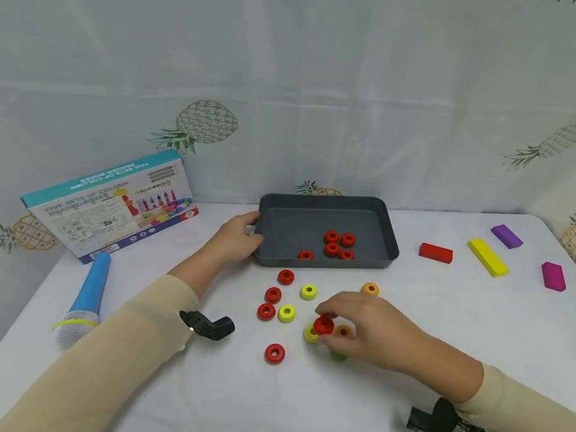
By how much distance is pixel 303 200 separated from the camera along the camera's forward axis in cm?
67.4

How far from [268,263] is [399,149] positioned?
33.0cm

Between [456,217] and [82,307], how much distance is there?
73.6 centimetres

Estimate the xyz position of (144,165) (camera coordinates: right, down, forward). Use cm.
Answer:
(-23.2, -9.1, 51.2)

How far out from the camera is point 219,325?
410mm

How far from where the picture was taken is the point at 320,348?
44.5cm

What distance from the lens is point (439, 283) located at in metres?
0.54

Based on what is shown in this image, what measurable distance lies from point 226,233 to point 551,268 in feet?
2.04

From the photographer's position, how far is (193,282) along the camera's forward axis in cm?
41.6

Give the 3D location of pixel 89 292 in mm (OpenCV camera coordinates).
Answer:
(-312, 134, 498)

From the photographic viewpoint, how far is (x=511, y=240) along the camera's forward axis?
0.59 m

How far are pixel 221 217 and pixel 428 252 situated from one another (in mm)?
436

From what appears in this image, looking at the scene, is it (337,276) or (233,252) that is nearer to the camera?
(233,252)

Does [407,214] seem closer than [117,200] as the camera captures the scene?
No

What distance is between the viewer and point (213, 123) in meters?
0.50

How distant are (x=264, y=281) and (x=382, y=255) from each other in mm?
232

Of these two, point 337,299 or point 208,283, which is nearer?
point 337,299

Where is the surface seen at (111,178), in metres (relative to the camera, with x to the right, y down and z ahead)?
(-0.269, -0.063, 0.486)

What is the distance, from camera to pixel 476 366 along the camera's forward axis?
0.31 m

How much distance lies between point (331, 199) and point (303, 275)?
223 millimetres

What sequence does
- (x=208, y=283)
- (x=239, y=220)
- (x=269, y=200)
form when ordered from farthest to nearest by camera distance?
1. (x=269, y=200)
2. (x=239, y=220)
3. (x=208, y=283)

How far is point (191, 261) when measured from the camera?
441mm

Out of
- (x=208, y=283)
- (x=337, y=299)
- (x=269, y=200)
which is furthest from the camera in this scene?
(x=269, y=200)
